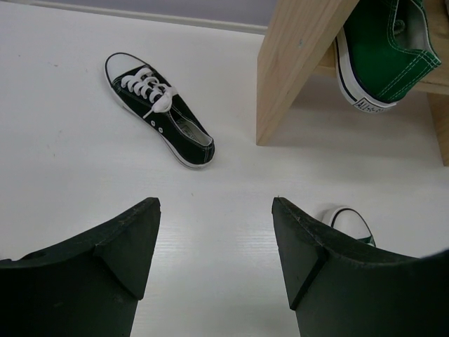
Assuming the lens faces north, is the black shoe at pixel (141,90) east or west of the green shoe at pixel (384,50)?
west

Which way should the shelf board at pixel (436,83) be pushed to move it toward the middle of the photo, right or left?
left

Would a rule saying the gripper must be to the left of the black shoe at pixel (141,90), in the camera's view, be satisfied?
no

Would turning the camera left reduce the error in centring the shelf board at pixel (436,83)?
no

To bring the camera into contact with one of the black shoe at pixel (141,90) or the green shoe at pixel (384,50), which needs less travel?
the green shoe

